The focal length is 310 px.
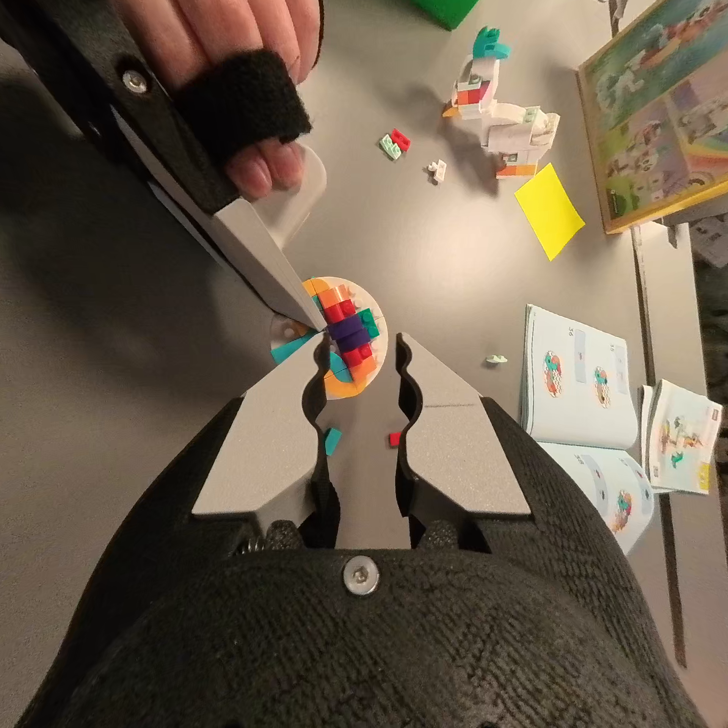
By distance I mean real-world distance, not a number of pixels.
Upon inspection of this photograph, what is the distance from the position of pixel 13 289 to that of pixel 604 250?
1.651 ft

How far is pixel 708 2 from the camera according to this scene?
266 millimetres

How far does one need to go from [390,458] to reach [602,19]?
0.614 metres

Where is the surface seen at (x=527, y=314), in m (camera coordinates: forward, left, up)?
(0.289, -0.155, 0.047)

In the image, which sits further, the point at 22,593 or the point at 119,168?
the point at 119,168

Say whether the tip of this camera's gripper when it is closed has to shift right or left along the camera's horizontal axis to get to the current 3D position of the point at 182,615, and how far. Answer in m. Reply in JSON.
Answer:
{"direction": "left", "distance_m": 0.027}

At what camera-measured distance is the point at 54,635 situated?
13.5cm

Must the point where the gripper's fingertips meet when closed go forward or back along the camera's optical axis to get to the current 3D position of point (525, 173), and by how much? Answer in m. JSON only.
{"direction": "forward", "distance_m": 0.117}

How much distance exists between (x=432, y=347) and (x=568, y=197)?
0.258m

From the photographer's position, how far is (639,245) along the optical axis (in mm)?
394

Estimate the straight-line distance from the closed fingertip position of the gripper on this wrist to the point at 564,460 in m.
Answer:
0.241

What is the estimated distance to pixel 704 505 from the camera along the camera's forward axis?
1.386 ft

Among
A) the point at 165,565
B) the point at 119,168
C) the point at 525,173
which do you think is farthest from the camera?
the point at 525,173

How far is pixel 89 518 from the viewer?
0.143m

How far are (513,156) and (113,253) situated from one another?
1.003 feet

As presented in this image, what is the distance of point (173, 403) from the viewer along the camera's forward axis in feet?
0.529

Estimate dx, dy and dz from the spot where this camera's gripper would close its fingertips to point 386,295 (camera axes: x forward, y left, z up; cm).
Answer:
(7.1, -1.7, 3.7)

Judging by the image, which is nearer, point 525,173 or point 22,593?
point 22,593

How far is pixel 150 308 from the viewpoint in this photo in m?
0.160

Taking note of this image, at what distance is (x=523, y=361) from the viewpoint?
11.15 inches

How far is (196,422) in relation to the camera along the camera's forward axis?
6.51 inches

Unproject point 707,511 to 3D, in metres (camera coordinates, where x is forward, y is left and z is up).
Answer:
(0.425, -0.478, -0.205)

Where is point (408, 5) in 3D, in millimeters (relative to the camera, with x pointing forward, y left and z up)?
(252, -37, 296)

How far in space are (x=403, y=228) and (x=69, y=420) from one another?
9.12 inches

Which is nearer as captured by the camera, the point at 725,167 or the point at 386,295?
the point at 386,295

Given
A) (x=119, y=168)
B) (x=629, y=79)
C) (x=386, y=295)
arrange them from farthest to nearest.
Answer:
(x=629, y=79) → (x=386, y=295) → (x=119, y=168)

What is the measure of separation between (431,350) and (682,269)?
479 millimetres
